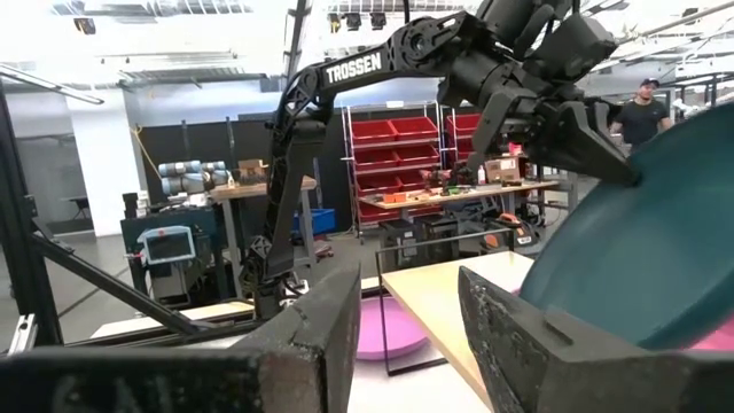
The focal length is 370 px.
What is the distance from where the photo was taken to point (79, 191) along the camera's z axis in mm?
4732

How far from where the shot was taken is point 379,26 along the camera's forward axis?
4.37 m

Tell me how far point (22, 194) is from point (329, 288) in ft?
2.32

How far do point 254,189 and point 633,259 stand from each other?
2648 mm

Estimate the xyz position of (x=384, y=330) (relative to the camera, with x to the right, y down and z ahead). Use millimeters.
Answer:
(25, 186, 562)

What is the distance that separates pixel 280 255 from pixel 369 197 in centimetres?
280.9

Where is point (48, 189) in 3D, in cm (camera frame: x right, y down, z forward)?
(-407.4, -23.4, 467.0)

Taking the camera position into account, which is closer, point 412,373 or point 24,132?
point 412,373

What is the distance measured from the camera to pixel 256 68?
4.79 m

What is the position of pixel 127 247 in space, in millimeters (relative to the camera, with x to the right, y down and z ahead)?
(-1593, 258, 2434)

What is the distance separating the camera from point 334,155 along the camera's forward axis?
3856mm

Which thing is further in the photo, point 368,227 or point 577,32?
point 368,227

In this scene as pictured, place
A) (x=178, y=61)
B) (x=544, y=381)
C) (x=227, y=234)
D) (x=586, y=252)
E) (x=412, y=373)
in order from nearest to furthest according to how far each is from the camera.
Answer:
(x=544, y=381)
(x=586, y=252)
(x=412, y=373)
(x=227, y=234)
(x=178, y=61)

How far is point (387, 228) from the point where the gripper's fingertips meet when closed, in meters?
3.06

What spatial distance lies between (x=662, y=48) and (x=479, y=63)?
18.755 ft

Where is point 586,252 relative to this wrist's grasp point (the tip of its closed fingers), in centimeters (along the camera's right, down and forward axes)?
(16.4, 1.7, 18.6)

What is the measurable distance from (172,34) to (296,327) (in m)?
4.94

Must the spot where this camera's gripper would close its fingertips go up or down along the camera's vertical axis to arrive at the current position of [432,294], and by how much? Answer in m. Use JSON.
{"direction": "down", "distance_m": 0.076}

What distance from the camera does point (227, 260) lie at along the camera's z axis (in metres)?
2.83

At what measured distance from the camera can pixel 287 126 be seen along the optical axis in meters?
0.56

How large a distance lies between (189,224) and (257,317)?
207.2 cm

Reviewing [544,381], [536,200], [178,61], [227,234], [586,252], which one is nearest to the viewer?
[544,381]

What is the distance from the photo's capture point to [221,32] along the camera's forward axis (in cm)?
409.4

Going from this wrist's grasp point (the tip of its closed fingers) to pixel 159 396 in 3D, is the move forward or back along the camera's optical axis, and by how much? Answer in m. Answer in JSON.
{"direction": "back", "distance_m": 0.072}

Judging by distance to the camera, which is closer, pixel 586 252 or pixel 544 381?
pixel 544 381

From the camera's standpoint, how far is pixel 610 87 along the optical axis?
482.4cm

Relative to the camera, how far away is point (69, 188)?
185.73 inches
